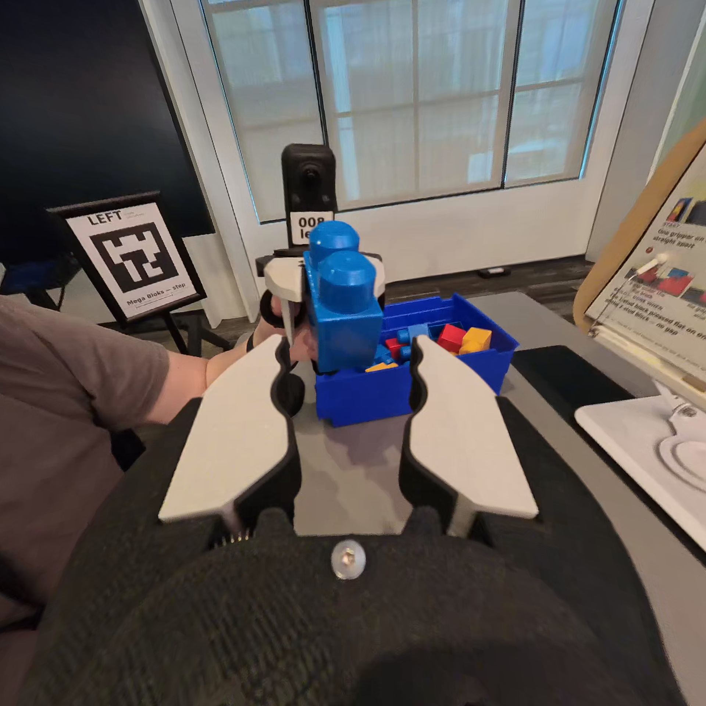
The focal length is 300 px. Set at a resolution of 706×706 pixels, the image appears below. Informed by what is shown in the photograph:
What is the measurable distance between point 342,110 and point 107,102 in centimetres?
185.3

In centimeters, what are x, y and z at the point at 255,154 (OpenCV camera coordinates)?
(-81.5, -165.3, 247.2)

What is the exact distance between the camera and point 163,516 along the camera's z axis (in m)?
0.060

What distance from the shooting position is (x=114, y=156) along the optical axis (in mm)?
1158

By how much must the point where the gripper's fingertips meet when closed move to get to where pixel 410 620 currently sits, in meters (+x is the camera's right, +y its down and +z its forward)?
(0.010, 0.046, -0.102)

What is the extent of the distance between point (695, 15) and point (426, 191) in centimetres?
185.9

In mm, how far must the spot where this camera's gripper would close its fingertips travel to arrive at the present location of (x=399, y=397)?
307

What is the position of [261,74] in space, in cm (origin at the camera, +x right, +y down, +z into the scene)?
(-69.0, -210.5, 223.6)

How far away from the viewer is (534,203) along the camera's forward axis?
9.004 feet

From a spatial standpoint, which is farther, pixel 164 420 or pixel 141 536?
pixel 164 420

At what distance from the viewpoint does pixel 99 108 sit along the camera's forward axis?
108.4cm

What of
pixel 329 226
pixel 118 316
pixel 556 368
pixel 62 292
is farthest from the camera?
pixel 62 292

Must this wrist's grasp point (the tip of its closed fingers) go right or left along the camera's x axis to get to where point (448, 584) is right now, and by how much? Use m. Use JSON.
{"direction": "right", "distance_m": 0.017}

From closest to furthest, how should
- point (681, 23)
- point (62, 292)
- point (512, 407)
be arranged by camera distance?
point (512, 407) < point (62, 292) < point (681, 23)

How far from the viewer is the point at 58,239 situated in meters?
1.308

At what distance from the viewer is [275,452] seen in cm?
7.4

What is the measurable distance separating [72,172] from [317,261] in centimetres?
162.8

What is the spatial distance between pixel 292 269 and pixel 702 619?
1.338 ft

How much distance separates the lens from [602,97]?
2383 millimetres

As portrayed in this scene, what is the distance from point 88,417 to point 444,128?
3094mm

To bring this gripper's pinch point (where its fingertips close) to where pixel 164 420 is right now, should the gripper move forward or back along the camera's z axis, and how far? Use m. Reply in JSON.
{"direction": "forward", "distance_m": 0.265}

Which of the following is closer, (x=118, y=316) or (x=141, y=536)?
(x=141, y=536)

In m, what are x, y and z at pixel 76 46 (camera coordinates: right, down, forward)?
(-0.933, -1.036, 1.000)

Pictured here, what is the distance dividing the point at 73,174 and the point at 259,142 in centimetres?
165.8

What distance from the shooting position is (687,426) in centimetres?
36.9

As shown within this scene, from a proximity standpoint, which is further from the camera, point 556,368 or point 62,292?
point 62,292

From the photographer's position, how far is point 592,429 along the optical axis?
38.9 centimetres
